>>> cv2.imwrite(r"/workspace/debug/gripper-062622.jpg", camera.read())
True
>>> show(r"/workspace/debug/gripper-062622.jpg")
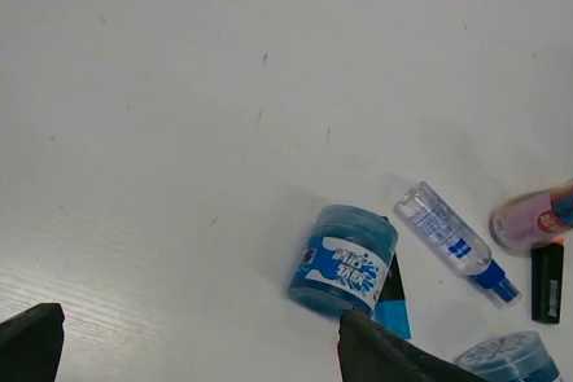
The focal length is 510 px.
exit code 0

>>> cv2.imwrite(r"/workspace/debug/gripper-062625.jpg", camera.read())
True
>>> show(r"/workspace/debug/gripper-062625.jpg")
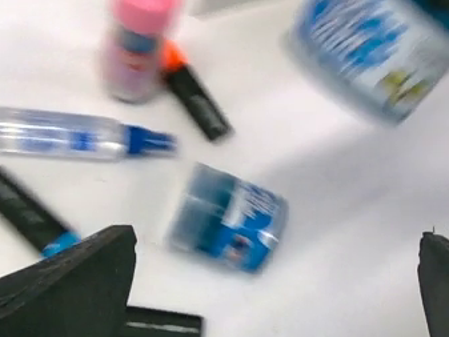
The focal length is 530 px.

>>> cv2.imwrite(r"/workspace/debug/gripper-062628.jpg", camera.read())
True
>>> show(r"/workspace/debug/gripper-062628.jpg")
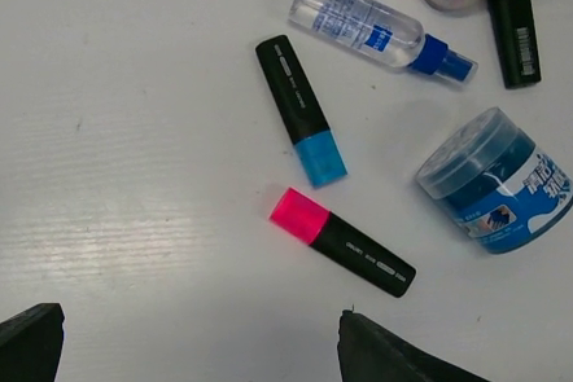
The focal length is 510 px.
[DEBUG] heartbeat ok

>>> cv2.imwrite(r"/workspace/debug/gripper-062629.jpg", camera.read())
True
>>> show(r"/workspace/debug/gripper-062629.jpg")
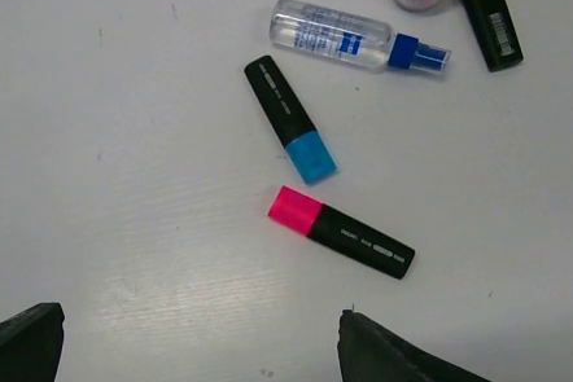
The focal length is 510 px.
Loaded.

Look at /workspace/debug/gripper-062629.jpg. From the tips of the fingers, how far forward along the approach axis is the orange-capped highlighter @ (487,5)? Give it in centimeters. Close to 29.5 centimetres.
